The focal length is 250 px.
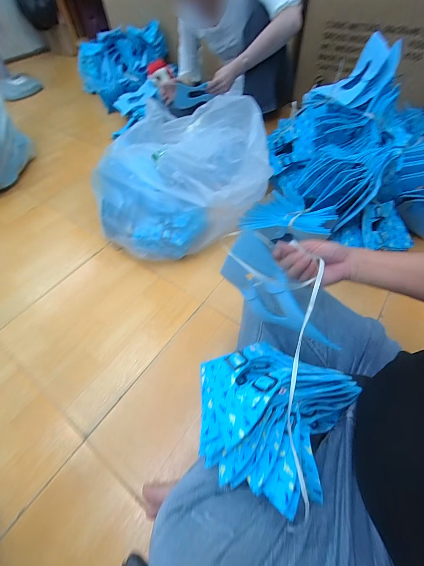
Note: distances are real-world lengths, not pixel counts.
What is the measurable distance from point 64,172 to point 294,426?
1316 millimetres

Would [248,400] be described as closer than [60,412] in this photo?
Yes

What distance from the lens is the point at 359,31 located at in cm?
101.3

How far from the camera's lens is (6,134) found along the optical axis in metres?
1.07

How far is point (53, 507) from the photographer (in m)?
0.47

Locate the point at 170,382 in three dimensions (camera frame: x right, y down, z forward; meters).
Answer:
(-0.095, 0.230, 0.587)

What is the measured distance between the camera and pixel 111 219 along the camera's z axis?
2.427ft

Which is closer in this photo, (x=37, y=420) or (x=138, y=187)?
(x=37, y=420)

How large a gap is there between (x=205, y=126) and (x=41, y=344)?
850mm

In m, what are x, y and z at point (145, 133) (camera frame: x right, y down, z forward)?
(-0.252, -0.563, 0.954)

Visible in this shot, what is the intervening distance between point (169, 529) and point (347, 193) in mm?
712

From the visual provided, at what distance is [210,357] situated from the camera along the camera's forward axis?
618mm

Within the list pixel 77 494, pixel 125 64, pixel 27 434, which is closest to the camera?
pixel 77 494

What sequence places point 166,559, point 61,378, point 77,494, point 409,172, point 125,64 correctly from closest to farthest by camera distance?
point 166,559 < point 77,494 < point 61,378 < point 409,172 < point 125,64

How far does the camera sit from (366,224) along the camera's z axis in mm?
648

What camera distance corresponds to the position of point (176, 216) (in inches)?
28.73

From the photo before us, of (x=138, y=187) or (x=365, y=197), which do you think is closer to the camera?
(x=365, y=197)

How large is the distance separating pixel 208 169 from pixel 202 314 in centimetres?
38.2

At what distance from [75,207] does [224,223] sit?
1.936 ft

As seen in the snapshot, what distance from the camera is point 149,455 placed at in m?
0.51

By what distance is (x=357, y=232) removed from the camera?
67.3cm

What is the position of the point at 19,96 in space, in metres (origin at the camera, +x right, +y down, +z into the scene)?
(-1.302, -1.262, 1.712)

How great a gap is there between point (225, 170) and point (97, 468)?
71.9cm
